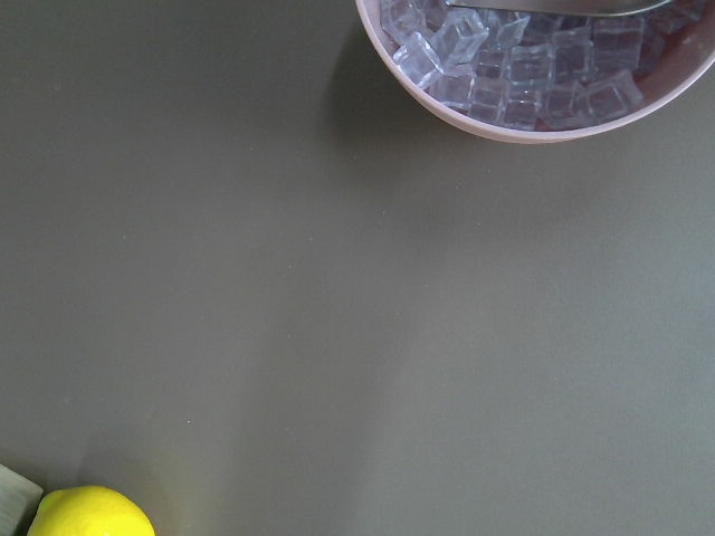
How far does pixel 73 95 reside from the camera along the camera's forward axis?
391 millimetres

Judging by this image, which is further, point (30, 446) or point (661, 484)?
point (30, 446)

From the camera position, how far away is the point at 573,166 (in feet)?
1.143

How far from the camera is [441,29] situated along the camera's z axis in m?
0.305

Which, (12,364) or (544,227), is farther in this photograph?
(12,364)

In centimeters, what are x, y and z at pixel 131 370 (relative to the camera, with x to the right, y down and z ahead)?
(-16.7, 7.6, 37.8)

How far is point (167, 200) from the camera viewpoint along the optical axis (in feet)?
1.245

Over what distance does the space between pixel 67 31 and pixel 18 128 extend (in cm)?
8.3

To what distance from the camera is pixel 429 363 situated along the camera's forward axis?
354 millimetres

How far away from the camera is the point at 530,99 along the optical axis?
30.3cm

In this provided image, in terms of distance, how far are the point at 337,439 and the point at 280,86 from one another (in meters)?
0.254

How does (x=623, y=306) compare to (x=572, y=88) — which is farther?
(x=623, y=306)

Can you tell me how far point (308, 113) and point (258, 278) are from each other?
124mm

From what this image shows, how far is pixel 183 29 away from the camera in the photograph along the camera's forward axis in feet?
1.256

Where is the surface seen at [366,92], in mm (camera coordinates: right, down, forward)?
(6, -123, 366)

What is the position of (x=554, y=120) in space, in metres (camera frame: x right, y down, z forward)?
(0.112, -0.084, 0.296)

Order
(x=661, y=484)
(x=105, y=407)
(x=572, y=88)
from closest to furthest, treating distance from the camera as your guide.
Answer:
(x=572, y=88), (x=661, y=484), (x=105, y=407)

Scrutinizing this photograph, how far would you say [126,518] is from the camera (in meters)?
0.342

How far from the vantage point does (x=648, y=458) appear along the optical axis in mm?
336

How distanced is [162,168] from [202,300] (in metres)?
0.103

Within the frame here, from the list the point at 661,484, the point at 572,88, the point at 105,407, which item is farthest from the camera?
the point at 105,407

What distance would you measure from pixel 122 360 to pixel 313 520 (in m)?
0.180

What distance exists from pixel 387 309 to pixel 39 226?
0.270 meters
